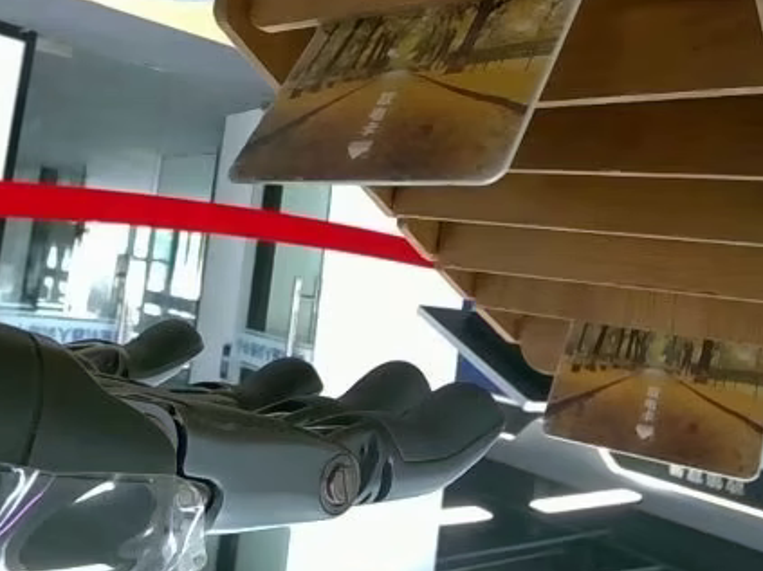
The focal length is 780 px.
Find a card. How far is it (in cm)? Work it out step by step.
Location: (657, 395)
Opposite edges: (648, 456), (672, 334)
Span in the image = √((672 - 648)² + (456 - 334)²) = 124 px
Actual span ≈ 3.2 cm
Distance = focal length × actual span / span in the image = 780 × 3.2 / 124 = 20.1 cm
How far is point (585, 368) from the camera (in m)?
0.21
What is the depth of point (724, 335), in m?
0.20
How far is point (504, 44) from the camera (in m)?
0.12
